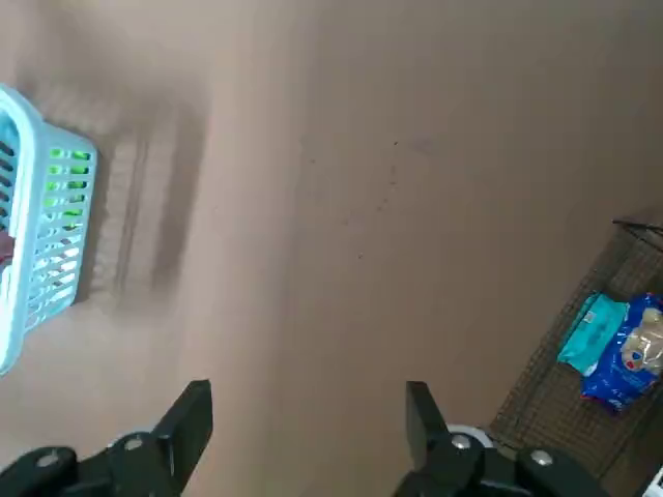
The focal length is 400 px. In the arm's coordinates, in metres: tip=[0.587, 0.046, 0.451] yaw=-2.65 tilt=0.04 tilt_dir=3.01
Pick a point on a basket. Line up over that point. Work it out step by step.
Basket: at (47, 154)
Spot straight below the gripper: (317, 245)
Offset right in the picture ≈ -0.271 m
Offset up in the picture ≈ 0.118 m
Picture right, in the arm's axes = (cos(yaw), sin(yaw)) = (cos(-2.65), sin(-2.65)) = (-0.882, -0.472)
Picture up, in the arm's axes = (-sin(yaw), cos(yaw)) = (0.472, -0.882)
Move = offset right · picture right + offset up · picture up = -0.271 · (-0.882, -0.472) + 0.118 · (0.472, -0.882) = (0.295, 0.024) m
New position = tip + move = (0.587, 0.046) + (0.295, 0.024) = (0.882, 0.070) m
Length of the move = √(0.295² + 0.024²) = 0.296 m
Lined up before the move (within 0.02 m)? 0.296 ≥ 0.02, so no
